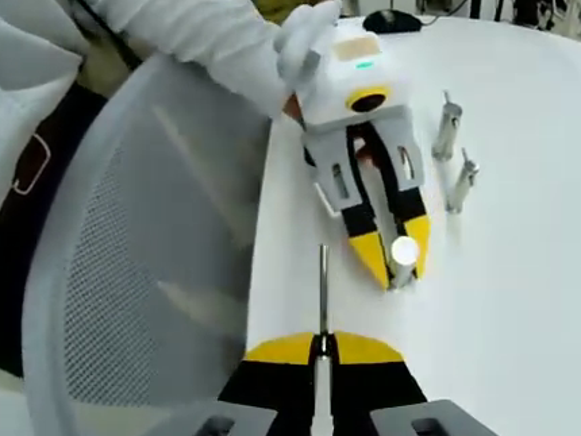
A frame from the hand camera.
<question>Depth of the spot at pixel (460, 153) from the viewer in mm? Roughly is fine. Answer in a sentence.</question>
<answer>Relative to the camera, the spot at pixel (460, 153) sits at a depth of 264 mm.</answer>
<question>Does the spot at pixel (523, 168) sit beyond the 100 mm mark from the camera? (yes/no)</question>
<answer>Yes</answer>
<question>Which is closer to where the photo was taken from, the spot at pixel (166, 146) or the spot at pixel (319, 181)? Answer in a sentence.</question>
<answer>Between the spot at pixel (166, 146) and the spot at pixel (319, 181), the one that comes first in depth is the spot at pixel (319, 181).</answer>
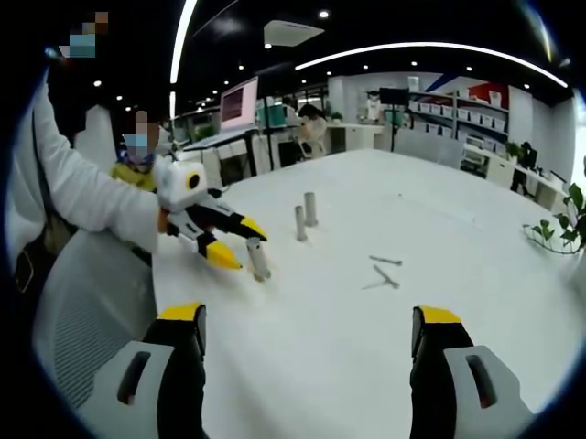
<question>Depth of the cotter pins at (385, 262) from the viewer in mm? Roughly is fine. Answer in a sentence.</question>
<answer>Relative to the camera, the cotter pins at (385, 262) sits at a depth of 273 mm.</answer>
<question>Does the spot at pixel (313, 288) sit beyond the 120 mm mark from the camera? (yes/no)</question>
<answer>Yes</answer>
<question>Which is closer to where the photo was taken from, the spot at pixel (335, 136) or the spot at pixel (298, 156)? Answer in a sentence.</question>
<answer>Between the spot at pixel (335, 136) and the spot at pixel (298, 156), the one that comes first in depth is the spot at pixel (298, 156).</answer>
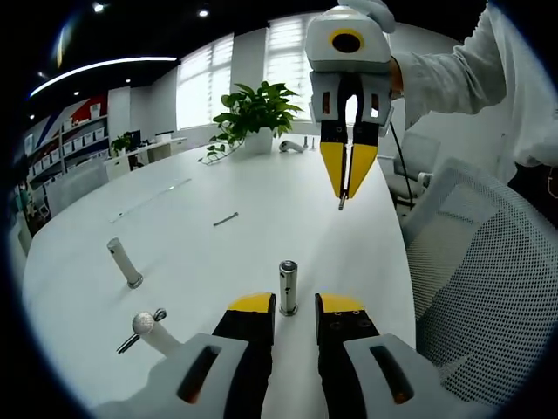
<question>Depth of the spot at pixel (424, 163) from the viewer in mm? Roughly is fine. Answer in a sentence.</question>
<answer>Relative to the camera, the spot at pixel (424, 163) sits at a depth of 1349 mm.</answer>
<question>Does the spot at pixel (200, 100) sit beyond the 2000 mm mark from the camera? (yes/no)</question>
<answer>Yes</answer>
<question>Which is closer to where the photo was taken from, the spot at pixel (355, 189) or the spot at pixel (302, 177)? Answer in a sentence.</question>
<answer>Between the spot at pixel (355, 189) and the spot at pixel (302, 177), the one that comes first in depth is the spot at pixel (355, 189).</answer>
